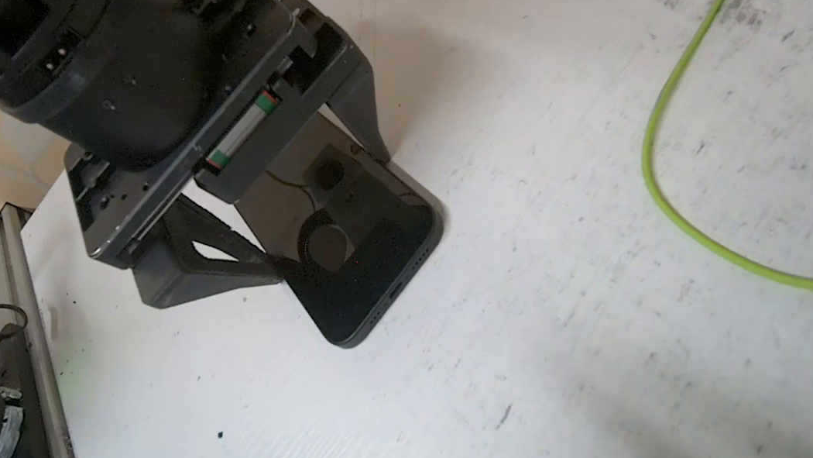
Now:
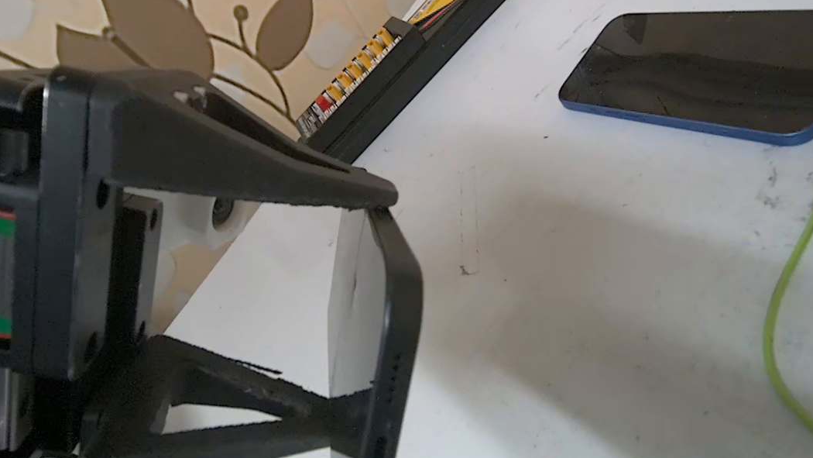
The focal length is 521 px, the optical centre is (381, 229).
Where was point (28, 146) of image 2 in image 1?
moved
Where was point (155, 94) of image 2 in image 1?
moved
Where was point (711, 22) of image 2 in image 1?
out of view
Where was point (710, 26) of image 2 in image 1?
out of view
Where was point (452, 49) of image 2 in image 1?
out of view
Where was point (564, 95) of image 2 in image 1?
out of view
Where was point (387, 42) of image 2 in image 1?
out of view
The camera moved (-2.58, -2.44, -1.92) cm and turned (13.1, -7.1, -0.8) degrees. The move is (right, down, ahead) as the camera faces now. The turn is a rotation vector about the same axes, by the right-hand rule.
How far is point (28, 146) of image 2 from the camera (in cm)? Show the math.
Same point in image 1: it moved, so can't triangulate
Depth ≈ 12.6 cm
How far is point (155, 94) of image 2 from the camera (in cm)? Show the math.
Same point in image 1: it moved, so can't triangulate
Depth ≈ 12.9 cm
